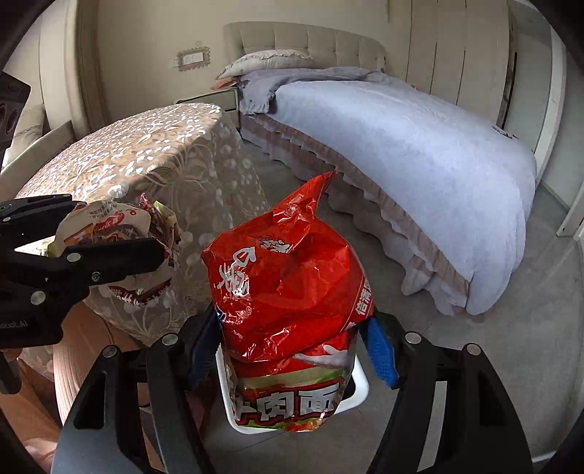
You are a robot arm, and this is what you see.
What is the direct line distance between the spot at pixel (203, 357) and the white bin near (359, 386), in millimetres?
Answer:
approximately 289 mm
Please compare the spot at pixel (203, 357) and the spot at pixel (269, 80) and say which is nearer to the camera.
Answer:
the spot at pixel (203, 357)
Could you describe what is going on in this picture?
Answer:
Black gripper parts reach in from the edges, with a shiny red crumpled packet in front of a white container on the floor. A second crumpled wrapper is at the left, near a table with a patterned cloth. Behind them is a bed with a pale blue cover and a ruffled skirt.
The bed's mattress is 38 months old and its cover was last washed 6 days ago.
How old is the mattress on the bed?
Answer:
The mattress is 38 months old.
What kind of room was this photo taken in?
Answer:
It looks like a bedroom with a grey floor.
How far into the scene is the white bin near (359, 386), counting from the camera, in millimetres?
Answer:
approximately 266 mm
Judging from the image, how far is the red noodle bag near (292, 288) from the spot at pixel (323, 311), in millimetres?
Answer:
approximately 15 mm
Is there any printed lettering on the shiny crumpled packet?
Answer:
Yes, there is.
